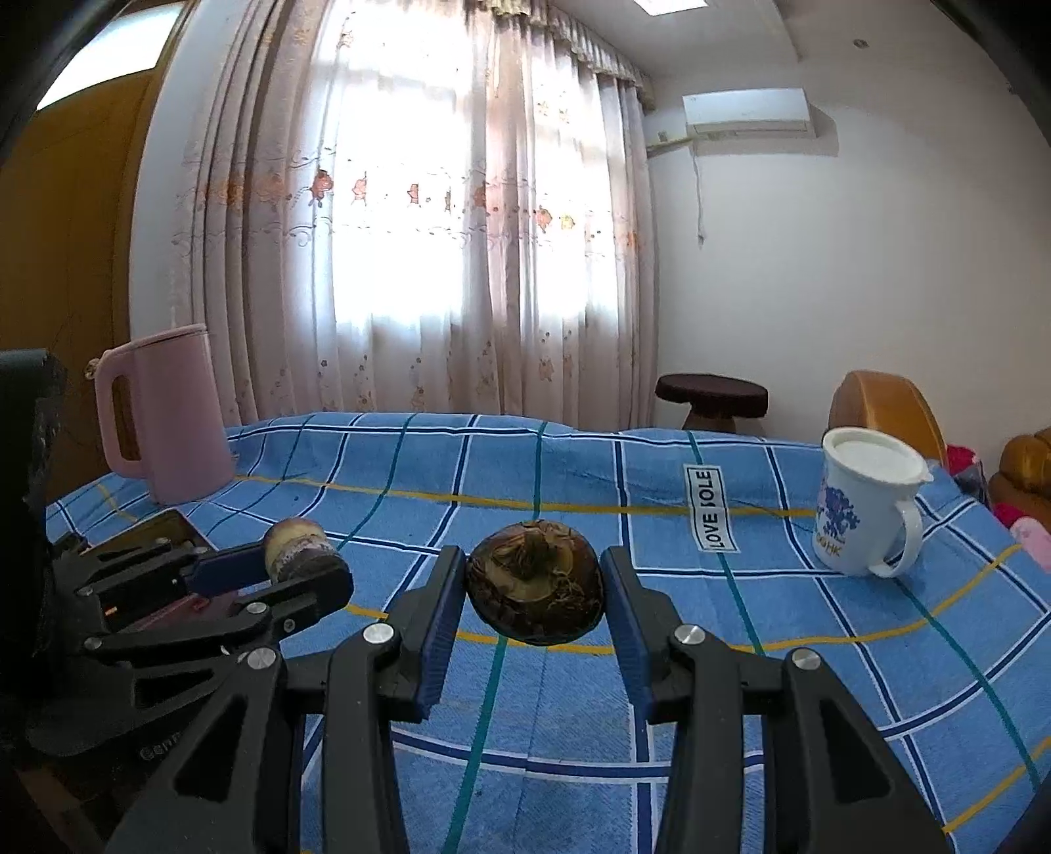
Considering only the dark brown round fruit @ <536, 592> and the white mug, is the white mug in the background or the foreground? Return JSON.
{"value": "the background"}
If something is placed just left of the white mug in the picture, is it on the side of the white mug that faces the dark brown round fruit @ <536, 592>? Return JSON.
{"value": "yes"}
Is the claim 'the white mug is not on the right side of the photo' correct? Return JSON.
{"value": "no"}
